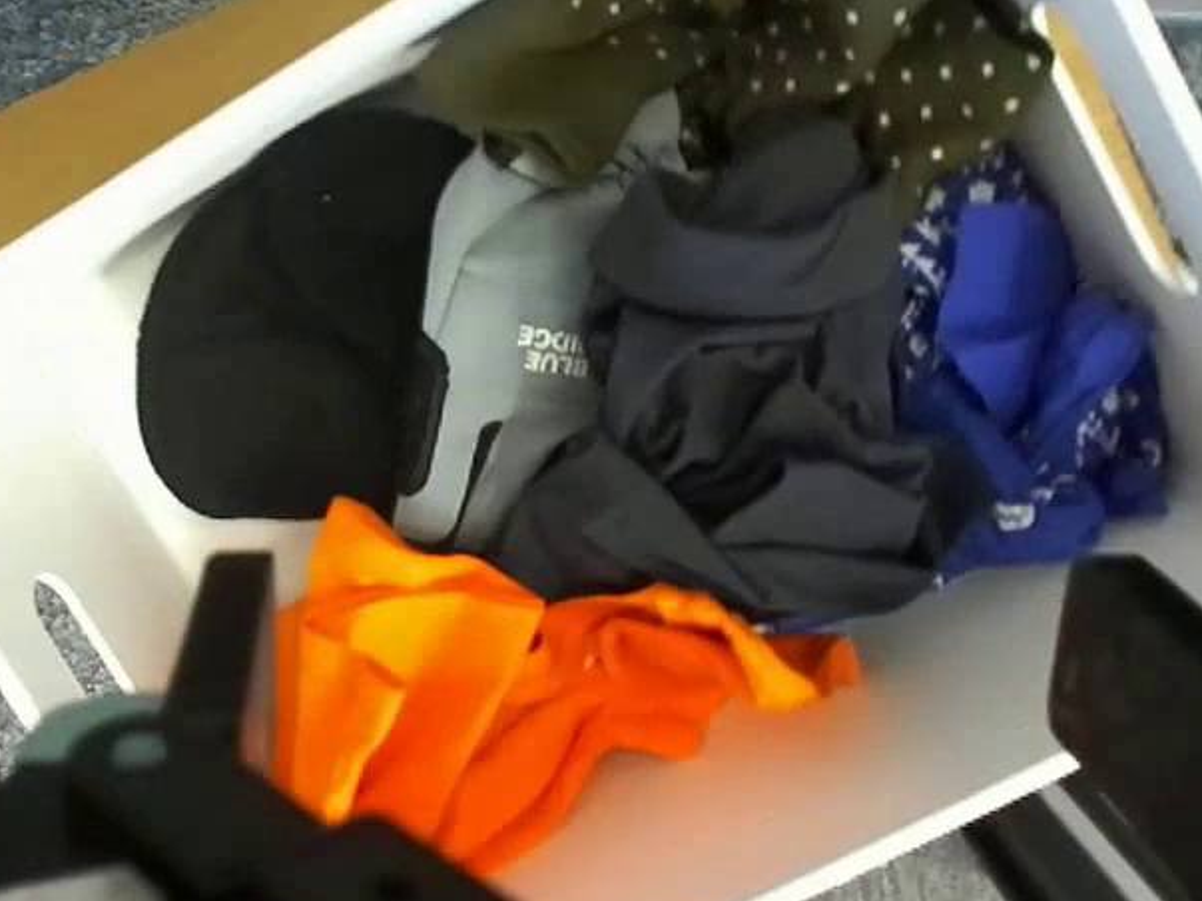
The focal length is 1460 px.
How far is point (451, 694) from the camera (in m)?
0.53
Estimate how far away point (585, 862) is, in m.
0.53
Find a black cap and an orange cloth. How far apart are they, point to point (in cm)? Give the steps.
Black cap: pixel (292, 317), depth ≈ 53.4 cm
Orange cloth: pixel (473, 692), depth ≈ 52.6 cm
Difference in the image plane ≈ 15.1 cm
Depth difference = 53.4 − 52.6 = 0.8 cm
Total distance = √(difference in the image plane² + depth difference²) = √(15.1² + 0.8²) = 15.1 cm
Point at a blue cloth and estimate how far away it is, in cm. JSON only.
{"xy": [1031, 357], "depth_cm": 50.4}
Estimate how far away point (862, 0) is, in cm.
44.1
